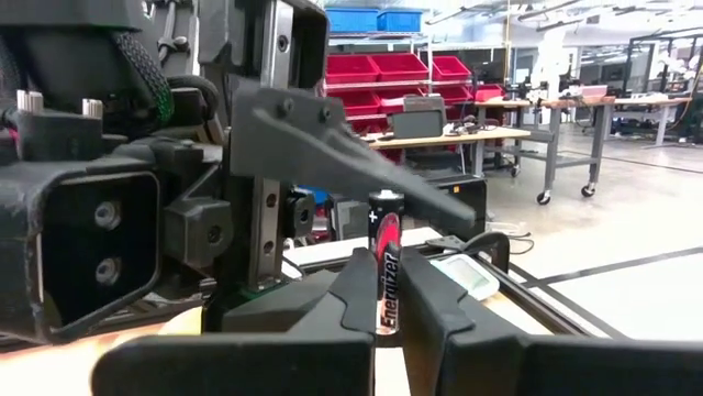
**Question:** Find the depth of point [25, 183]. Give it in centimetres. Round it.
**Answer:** 9

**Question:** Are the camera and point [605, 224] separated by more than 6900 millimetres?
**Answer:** No

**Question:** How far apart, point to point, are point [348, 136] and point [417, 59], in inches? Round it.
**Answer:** 148

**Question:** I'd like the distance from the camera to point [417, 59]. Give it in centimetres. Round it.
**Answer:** 359

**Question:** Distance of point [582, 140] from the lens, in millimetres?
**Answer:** 4532

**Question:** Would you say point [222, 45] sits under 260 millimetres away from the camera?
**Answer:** Yes

